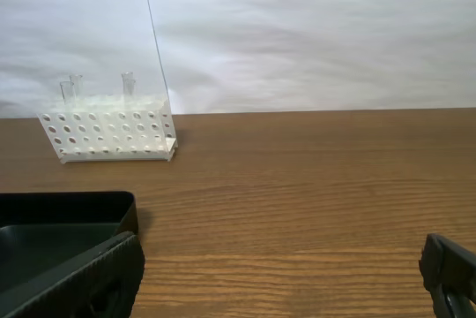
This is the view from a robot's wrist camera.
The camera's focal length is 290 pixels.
(1) What is the projected distance from the fingertips to the translucent white rack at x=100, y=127 along the approach direction (inches)?
Solution: 13.2
(2) Find: distance between gripper tips and the black tray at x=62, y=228. In inches, please.
Solution: 14.2
(3) hmm, the translucent white rack... left of my hand or right?
Solution: left
